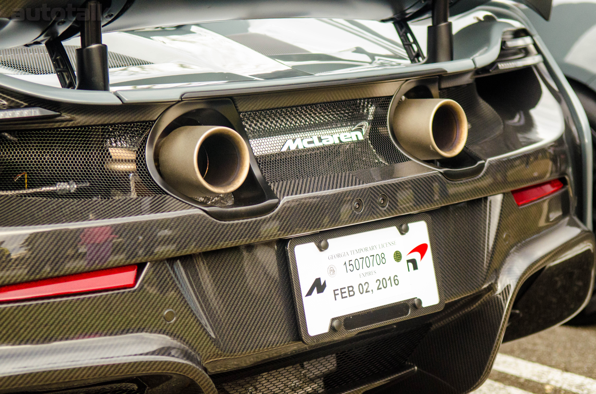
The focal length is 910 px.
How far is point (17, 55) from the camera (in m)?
1.59
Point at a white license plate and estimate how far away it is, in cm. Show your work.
Position in the image: (365, 273)
Endpoints: (301, 290), (432, 256)
Span in pixels = sqrt((432 - 301)^2 + (290 - 256)^2) = 135 px
True span: about 22.8 cm
Distance from the camera = focal length * true span / span in pixels = 910 * 22.8 / 135 = 153.7 cm
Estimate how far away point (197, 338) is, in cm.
141.4
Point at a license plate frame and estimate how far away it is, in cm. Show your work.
Position in the image: (368, 311)
Endpoints: (294, 298), (438, 269)
Span in pixels = sqrt((438 - 294)^2 + (298 - 269)^2) = 147 px
True span: about 24.7 cm
Distance from the camera = focal length * true span / span in pixels = 910 * 24.7 / 147 = 152.9 cm
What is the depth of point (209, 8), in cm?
160.6
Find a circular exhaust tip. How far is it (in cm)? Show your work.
Position in the image: (204, 160)
Endpoints: (160, 159), (249, 162)
Span in pixels = sqrt((249 - 160)^2 + (162 - 159)^2) = 89 px
True span: about 13.9 cm
Distance from the camera = focal length * true span / span in pixels = 910 * 13.9 / 89 = 142.1 cm
